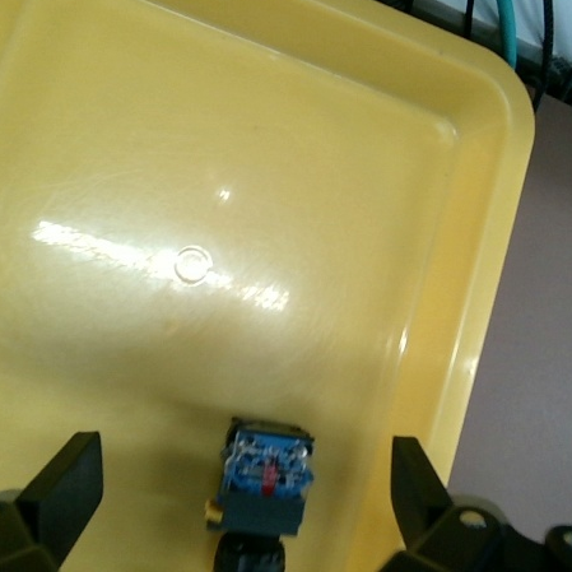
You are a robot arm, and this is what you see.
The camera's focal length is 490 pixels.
the yellow tray near (255, 152) axial distance ahead of gripper: 84 mm
vertical TCP jog to the yellow tray near (255, 152) in wrist frame: 106 mm up
